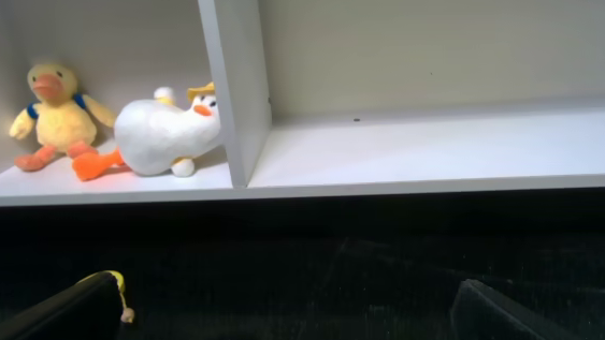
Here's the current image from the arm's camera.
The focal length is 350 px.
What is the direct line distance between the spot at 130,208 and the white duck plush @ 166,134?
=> Best guess: 194 mm.
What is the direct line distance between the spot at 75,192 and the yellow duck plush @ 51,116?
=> Best guess: 129 mm.
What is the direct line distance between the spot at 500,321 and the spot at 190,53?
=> Best guess: 427 mm.
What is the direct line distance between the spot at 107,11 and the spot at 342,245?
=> Best guess: 385 mm.
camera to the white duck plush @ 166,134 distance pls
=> 334 mm from the camera.
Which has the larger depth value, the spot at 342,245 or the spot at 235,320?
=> It would be the spot at 342,245.
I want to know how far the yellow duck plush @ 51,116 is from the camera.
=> It's roughly 401 mm from the lens.
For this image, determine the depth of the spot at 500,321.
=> Its depth is about 80 mm.
